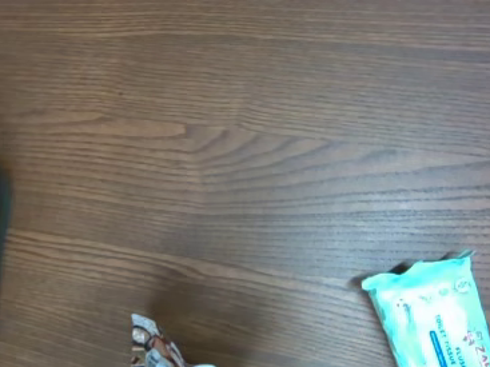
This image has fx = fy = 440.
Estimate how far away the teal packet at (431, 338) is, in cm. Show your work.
Real span: about 7.1 cm
Opposite edges: (393, 352), (485, 319)
Span in pixels = sqrt((485 - 393)^2 + (352 - 319)^2) = 98 px
Depth = focal length * real span / span in pixels = 440 * 7.1 / 98 = 31.9 cm
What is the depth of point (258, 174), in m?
0.388
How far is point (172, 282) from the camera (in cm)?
39.7
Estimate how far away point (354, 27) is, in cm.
38.1
